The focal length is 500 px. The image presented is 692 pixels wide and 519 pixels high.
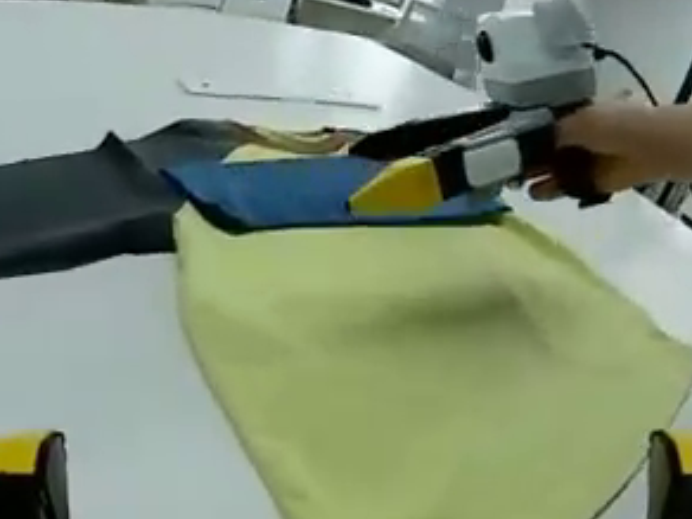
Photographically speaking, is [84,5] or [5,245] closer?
[5,245]

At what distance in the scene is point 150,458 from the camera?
171 mm

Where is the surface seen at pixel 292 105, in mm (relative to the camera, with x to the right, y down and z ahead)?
(-66, -188, 590)

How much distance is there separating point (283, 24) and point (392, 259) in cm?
97.0

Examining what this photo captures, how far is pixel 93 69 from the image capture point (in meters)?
0.51

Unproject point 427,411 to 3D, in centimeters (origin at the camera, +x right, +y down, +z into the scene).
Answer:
(4.0, 7.5, 23.6)

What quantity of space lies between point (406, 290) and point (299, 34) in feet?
3.03

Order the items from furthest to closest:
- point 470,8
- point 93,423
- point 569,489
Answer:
point 470,8, point 569,489, point 93,423

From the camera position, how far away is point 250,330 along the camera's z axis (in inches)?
9.66

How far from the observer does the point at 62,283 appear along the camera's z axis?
231 mm

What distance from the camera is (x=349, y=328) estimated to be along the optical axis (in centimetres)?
27.1

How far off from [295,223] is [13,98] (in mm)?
319

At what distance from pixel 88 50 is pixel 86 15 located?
0.839 feet

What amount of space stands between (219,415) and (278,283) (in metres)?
0.10

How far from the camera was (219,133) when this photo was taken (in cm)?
42.8

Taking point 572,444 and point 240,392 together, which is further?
point 572,444

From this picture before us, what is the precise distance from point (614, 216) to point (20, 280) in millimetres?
681

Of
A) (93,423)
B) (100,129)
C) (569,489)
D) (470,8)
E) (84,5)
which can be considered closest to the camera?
(93,423)

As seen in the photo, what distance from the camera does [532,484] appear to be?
209 mm

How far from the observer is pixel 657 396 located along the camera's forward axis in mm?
293

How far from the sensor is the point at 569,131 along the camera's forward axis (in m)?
0.29

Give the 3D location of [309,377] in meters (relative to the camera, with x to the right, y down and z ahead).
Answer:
(-0.017, 0.056, 0.232)
